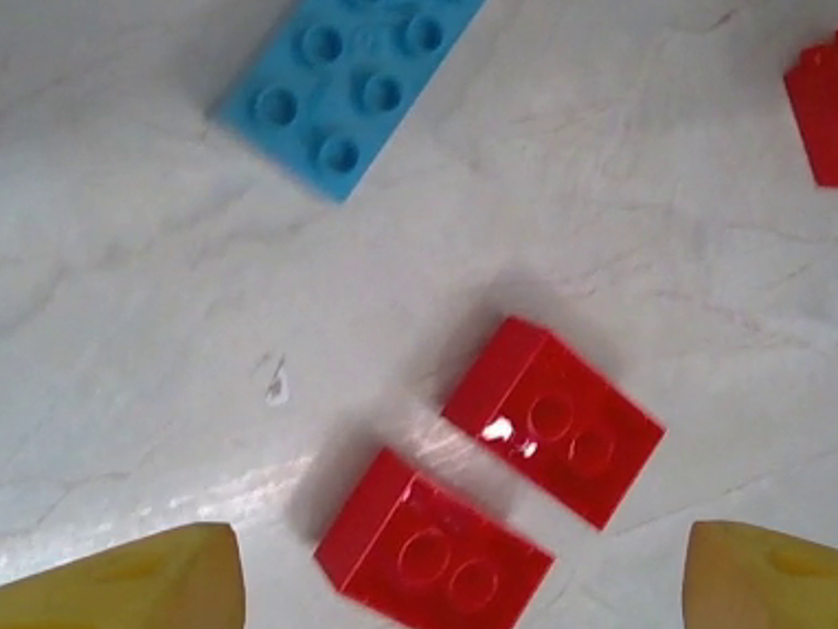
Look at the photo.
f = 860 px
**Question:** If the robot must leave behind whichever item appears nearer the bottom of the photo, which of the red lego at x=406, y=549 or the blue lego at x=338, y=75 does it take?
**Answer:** The blue lego.

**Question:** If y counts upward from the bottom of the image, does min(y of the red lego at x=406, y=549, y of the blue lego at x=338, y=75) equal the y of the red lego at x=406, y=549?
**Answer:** Yes.

